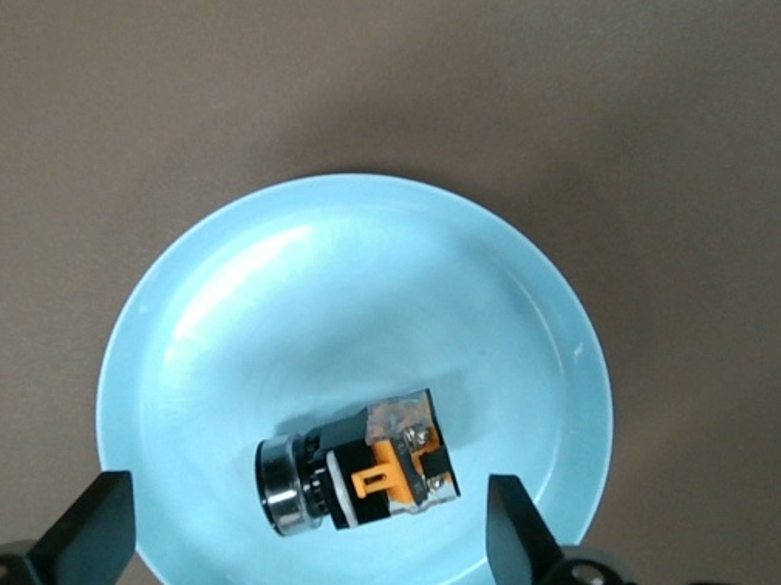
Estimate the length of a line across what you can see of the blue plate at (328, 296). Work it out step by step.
Real span ≈ 18.3 cm
Opposite edges: (98, 410), (610, 410)
Span in pixels = 610 - 98 = 512 px
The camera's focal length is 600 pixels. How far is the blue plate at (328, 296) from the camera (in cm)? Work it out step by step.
Distance = focal length × real span / span in pixels = 600 × 18.3 / 512 = 21.4 cm
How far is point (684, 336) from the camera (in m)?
0.226
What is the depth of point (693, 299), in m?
0.224
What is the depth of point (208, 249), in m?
0.212
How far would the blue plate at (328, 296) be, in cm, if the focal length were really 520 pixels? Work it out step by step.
Distance = focal length × real span / span in pixels = 520 × 18.3 / 512 = 18.6 cm
